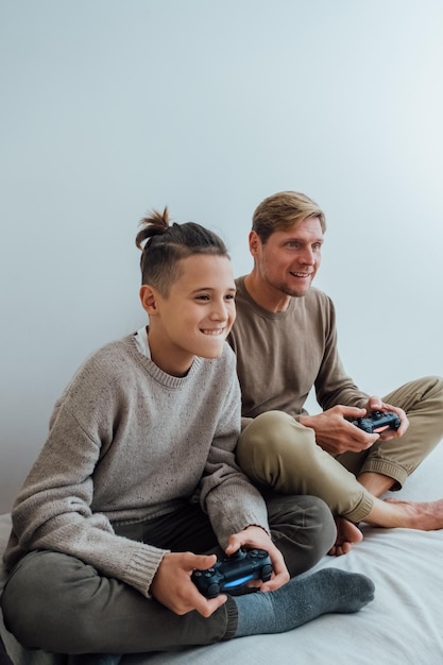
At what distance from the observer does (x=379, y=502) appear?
1.37 m

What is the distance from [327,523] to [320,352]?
525mm

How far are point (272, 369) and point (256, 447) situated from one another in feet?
1.10

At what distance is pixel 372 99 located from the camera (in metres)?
2.01

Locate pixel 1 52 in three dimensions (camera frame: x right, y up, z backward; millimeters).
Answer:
(-412, 524, -1387)

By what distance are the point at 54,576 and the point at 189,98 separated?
3.58ft

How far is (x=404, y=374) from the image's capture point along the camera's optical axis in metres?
2.24

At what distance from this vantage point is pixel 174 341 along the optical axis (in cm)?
117

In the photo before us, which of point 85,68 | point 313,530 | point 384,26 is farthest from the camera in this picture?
point 384,26

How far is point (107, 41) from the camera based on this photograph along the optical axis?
150 cm

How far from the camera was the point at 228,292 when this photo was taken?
117 centimetres

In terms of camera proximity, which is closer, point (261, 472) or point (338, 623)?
point (338, 623)

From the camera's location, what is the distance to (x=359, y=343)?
2.13 m

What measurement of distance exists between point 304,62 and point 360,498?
113cm

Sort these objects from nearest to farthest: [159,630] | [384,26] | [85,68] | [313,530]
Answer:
[159,630], [313,530], [85,68], [384,26]

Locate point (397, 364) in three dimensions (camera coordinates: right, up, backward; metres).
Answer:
(0.53, -0.10, -2.22)

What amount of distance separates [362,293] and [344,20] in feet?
2.39

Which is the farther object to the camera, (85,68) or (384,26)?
(384,26)

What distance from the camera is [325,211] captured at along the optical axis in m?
2.00

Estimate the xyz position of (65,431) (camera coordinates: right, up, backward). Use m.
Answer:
(-0.23, -0.14, -1.08)

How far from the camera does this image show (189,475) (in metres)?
1.24

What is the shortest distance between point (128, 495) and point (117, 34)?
93 cm
